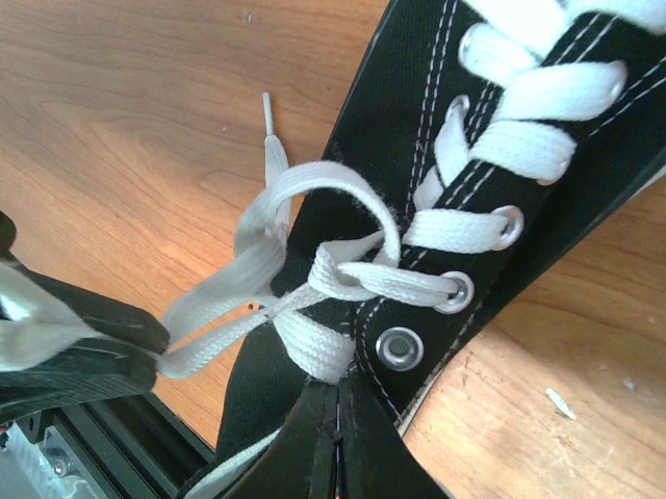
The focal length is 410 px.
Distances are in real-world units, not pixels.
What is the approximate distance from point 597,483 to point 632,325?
0.049 meters

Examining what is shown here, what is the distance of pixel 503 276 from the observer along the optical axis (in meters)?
0.097

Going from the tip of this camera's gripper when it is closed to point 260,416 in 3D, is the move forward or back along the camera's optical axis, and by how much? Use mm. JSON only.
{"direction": "forward", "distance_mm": 46}

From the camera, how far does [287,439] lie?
0.200ft

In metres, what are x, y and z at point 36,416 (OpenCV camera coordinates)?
(-0.220, 0.124, 0.299)

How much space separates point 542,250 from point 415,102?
0.051 m

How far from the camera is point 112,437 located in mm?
263

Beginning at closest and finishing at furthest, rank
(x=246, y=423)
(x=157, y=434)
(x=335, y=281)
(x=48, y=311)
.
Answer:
(x=48, y=311), (x=335, y=281), (x=246, y=423), (x=157, y=434)

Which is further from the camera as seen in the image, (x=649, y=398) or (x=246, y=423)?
(x=246, y=423)

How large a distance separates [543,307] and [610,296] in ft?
0.058

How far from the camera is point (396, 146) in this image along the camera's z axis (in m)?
0.116

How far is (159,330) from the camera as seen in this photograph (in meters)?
0.082

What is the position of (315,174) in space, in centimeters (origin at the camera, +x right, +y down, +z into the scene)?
(-0.4, -1.7, 9.2)

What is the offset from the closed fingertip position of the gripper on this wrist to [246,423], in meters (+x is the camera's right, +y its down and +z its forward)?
(-0.032, 0.028, 0.048)

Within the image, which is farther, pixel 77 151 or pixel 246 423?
pixel 77 151

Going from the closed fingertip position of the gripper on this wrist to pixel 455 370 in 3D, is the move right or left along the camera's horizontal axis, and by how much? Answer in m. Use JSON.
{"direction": "right", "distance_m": 0.041}

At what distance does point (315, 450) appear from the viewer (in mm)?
58

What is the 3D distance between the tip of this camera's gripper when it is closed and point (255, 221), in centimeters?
4.8

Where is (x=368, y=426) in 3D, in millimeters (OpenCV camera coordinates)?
(6, 28, 64)

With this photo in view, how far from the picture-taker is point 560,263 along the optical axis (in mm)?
121

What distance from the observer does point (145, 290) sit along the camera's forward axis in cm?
22.9

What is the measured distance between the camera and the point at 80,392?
0.078 meters

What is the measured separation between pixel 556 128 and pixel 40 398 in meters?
0.116

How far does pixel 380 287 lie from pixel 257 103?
0.412 feet

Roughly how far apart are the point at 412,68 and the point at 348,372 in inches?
3.21

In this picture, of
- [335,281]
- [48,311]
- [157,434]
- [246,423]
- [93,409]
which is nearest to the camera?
[48,311]

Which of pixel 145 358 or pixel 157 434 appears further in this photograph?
pixel 157 434
